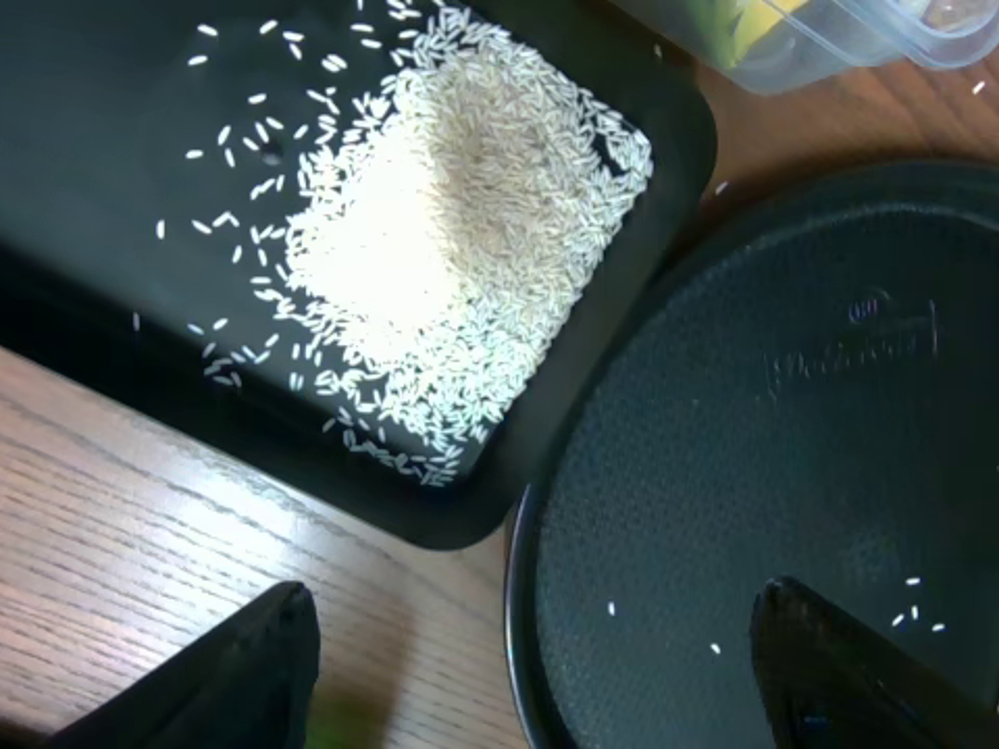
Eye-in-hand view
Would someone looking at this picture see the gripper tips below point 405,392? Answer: Yes
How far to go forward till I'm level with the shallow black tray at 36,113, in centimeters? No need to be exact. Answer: 17 centimeters
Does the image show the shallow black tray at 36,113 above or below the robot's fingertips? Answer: Above
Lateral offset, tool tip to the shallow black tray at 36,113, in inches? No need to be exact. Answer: Left by 7 inches
